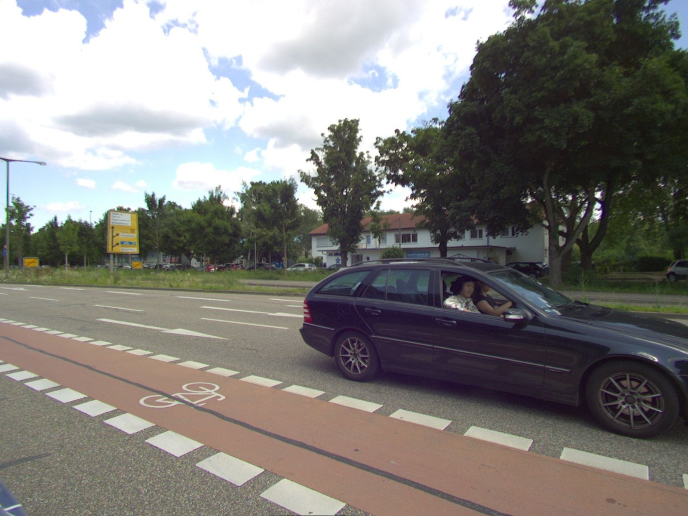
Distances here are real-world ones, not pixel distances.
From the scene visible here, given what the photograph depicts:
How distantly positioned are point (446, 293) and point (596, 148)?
60.7ft

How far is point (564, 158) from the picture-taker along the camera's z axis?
21.7m

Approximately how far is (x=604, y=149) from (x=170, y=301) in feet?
66.9

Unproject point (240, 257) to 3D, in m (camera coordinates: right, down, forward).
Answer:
(-18.33, -0.11, 74.79)

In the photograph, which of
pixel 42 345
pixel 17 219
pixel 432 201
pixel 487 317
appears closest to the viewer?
pixel 487 317

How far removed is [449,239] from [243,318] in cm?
2396

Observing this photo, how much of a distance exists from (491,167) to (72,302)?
63.0 feet

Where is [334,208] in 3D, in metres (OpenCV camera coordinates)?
(-0.91, -4.46, 40.03)

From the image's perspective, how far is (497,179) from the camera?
20.4m

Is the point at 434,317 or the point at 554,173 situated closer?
the point at 434,317

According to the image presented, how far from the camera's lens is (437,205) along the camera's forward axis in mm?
30824

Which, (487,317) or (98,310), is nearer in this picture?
(487,317)

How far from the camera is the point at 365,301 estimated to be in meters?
5.12

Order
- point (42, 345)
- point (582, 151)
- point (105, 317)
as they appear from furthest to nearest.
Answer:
point (582, 151), point (105, 317), point (42, 345)

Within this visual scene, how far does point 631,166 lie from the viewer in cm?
1942

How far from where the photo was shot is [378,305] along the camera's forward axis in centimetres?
505

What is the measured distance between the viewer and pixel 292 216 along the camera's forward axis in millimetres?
34757

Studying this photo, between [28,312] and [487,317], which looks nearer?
[487,317]

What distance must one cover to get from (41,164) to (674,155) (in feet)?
151

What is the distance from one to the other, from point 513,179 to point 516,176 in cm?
43

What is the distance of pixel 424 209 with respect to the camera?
32137mm

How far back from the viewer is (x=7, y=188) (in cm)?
3425

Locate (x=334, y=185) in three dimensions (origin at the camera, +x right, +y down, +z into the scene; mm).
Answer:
(-935, -6488, 39856)
